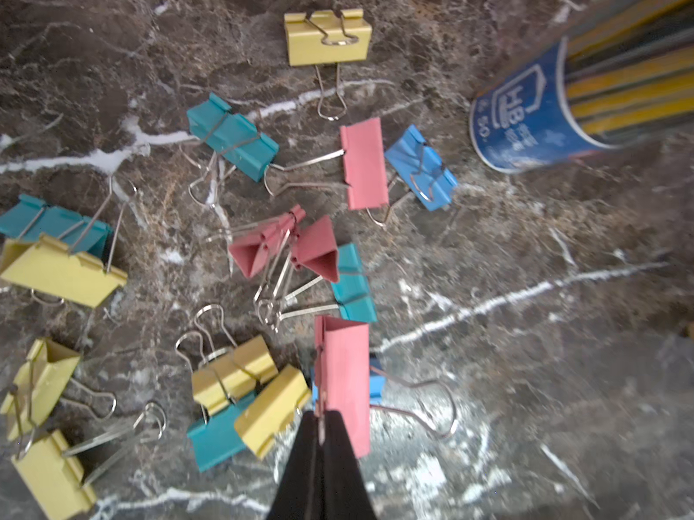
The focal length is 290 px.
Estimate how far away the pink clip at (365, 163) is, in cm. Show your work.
Real size: about 2.6 cm
Edges: (344, 166), (384, 162)
Size in pixels = sqrt((384 - 344)^2 + (166 - 162)^2) = 40 px
Depth = focal length * real size / size in pixels = 290 * 2.6 / 40 = 18.9 cm
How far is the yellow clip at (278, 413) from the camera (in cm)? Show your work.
Real size: about 2.8 cm
Edges: (257, 397), (290, 423)
Size in pixels = sqrt((290 - 257)^2 + (423 - 397)^2) = 42 px
Depth = focal length * real size / size in pixels = 290 * 2.8 / 42 = 19.3 cm
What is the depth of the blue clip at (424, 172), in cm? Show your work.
Real size: about 5.1 cm
Edges: (398, 140), (449, 202)
Size in pixels = sqrt((449 - 398)^2 + (202 - 140)^2) = 80 px
Depth = focal length * real size / size in pixels = 290 * 5.1 / 80 = 18.5 cm
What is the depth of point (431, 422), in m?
0.228
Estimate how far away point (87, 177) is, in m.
0.185
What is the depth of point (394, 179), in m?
0.206
